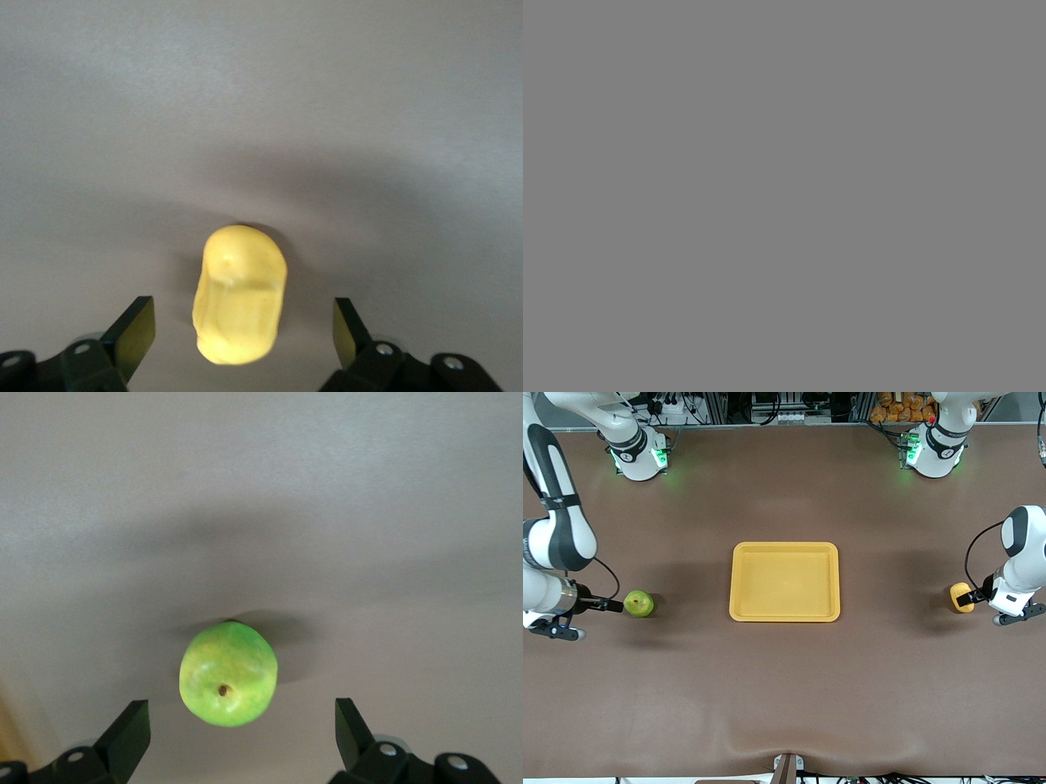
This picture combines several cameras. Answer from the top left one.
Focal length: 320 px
The potato @ (240, 303): how long? Use centimetres. No need to be exact. -> 8 centimetres
Edge to edge, how wide is the potato @ (240, 303)? Use centimetres. No need to be exact. -> 5 centimetres
If I'm looking through this camera, how far away is the potato @ (240, 303)? Use centimetres. No need to be exact. -> 17 centimetres
